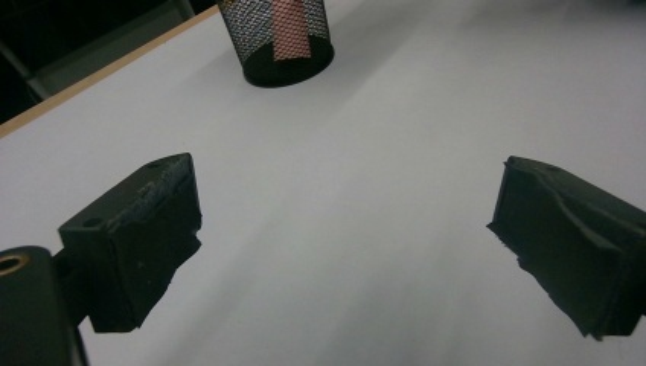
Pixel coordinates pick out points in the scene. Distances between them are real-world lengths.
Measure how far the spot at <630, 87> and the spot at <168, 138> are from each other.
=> Roughly 308 millimeters.
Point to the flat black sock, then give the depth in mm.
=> I don't see a flat black sock.
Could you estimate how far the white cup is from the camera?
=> This photo doesn't show any white cup.
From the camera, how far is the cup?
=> I'd estimate 259 millimeters.
